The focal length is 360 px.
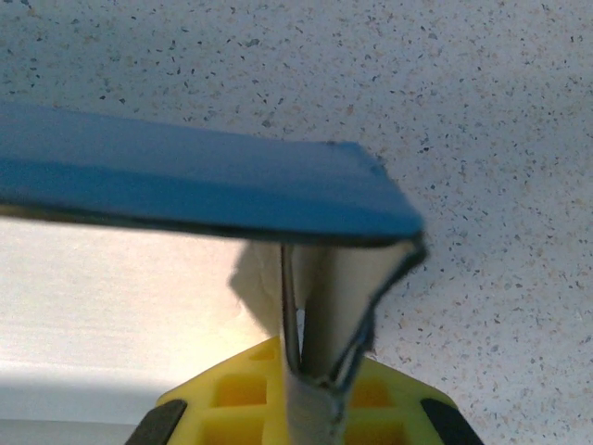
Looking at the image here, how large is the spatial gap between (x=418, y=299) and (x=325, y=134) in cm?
9.1

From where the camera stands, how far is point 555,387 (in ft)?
0.567

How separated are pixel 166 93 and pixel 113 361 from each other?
0.118 metres

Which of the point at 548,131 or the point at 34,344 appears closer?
the point at 34,344

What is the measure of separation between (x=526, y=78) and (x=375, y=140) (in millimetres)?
106

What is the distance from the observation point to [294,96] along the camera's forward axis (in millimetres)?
179

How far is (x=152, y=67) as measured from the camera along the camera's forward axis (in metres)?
0.170

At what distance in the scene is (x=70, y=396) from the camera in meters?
0.135

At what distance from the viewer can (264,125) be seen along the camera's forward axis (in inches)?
6.83

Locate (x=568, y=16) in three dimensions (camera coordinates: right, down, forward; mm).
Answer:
(168, -131, 224)

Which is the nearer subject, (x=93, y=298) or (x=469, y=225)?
(x=93, y=298)

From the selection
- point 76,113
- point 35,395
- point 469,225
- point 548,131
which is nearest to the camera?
point 35,395

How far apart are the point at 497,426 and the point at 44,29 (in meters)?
0.275

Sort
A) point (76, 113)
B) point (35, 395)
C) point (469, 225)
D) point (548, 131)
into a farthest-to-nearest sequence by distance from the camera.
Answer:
point (548, 131), point (469, 225), point (76, 113), point (35, 395)

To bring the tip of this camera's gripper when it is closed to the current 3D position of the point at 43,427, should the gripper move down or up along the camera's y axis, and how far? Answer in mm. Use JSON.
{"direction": "down", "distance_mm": 40}

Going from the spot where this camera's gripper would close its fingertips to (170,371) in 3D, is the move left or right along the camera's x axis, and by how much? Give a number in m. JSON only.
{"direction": "left", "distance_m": 0.051}

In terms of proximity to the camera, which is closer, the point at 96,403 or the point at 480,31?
the point at 96,403

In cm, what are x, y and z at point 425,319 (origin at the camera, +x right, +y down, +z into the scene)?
(5.9, 4.3, 16.8)

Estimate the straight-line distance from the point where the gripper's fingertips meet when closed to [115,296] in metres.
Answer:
0.087

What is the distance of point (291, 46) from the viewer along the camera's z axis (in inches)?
7.27

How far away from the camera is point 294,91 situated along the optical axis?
180 millimetres

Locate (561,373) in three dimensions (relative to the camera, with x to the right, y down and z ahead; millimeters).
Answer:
(129, 72, 175)

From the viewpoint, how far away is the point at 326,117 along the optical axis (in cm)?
18.0

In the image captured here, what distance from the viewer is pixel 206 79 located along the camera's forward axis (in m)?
0.173

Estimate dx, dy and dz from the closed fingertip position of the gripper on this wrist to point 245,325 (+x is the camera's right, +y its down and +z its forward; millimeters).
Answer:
(-22, 5, 52)

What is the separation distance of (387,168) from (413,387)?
130 mm

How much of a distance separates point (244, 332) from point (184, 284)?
0.100 ft
